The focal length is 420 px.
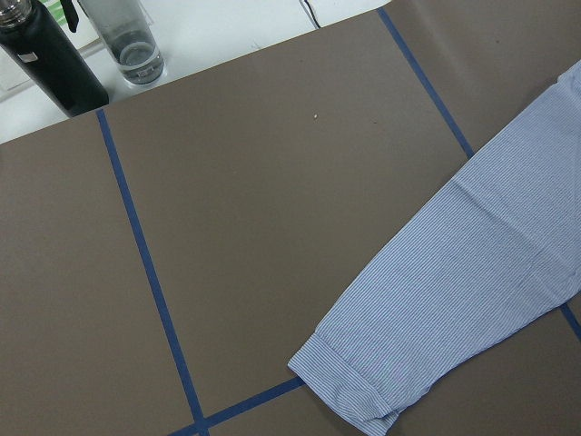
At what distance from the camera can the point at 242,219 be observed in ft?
1.616

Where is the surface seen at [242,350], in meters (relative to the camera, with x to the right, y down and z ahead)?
(-0.051, 0.137, 0.447)

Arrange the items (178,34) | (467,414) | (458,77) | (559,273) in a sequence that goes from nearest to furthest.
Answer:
1. (467,414)
2. (559,273)
3. (458,77)
4. (178,34)

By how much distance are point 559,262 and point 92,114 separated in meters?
0.587

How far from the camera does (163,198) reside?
1.649 ft

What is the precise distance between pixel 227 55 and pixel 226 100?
0.587 feet

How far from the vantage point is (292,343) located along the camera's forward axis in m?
0.448

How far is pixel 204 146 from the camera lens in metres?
0.523

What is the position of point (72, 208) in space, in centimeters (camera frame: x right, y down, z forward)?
(-25.9, -1.4, 50.0)

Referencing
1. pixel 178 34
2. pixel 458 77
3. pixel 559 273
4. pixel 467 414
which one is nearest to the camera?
pixel 467 414

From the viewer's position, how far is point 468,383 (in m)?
0.433

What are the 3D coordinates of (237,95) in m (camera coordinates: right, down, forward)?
(-0.069, -0.161, 0.545)

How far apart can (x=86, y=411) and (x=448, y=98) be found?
21.70 inches

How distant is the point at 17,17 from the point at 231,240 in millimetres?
343

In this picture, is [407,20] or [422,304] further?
[407,20]

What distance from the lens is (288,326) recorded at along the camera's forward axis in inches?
17.87

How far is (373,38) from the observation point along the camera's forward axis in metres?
0.570

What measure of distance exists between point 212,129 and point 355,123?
17.9 centimetres

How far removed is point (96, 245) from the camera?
19.10 inches

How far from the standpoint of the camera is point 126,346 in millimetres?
449

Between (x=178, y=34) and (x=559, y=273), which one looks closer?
(x=559, y=273)

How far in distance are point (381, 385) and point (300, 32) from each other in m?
0.554

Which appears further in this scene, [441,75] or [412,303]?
[441,75]
